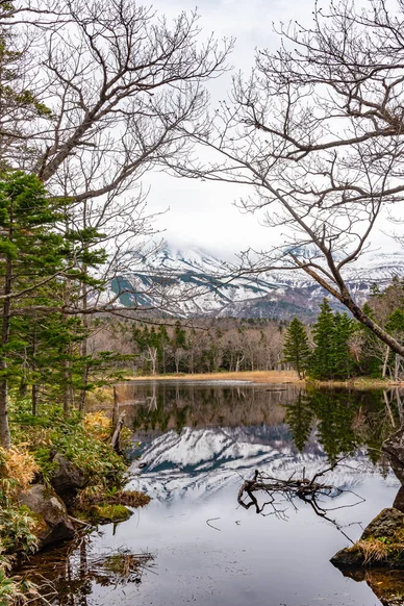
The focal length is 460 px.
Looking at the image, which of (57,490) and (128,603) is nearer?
(128,603)

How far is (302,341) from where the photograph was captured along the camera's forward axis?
166ft

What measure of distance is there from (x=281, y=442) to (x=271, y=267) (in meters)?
14.4

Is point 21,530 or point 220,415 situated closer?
point 21,530

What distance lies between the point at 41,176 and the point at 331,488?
9904mm

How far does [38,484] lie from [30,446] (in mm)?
1706

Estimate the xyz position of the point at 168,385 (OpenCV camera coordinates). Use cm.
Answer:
(-423, 1033, 5749)

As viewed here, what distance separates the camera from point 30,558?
6.99m

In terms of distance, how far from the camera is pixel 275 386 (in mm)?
50695

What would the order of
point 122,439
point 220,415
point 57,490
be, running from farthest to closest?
1. point 220,415
2. point 122,439
3. point 57,490

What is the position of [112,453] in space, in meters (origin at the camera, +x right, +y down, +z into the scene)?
(-2.53, 4.28, 13.11)

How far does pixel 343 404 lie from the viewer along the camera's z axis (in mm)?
29963

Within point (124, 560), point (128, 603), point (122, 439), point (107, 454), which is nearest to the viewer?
point (128, 603)

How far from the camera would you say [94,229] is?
374 inches

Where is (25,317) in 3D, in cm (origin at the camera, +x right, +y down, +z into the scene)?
(-368, 29, 959)

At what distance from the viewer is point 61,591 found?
20.2ft

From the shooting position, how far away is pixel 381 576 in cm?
673

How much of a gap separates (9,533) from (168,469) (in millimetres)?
8671

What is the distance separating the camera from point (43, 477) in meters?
8.46

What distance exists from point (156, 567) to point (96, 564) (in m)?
0.94

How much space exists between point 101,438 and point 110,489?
293cm

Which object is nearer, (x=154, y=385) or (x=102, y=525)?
(x=102, y=525)

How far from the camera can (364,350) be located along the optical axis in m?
45.9
